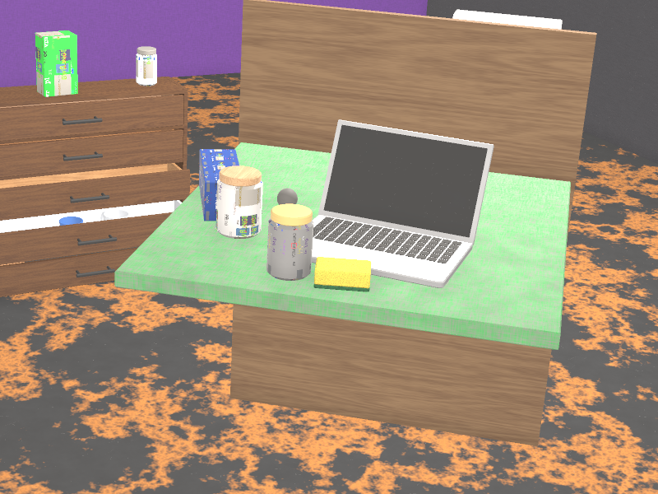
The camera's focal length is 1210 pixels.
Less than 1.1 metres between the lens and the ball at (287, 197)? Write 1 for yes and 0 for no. 0
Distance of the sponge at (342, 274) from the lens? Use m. 1.98 metres
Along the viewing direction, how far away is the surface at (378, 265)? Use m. 2.06 metres
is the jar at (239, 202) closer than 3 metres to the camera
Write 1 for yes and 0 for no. 1
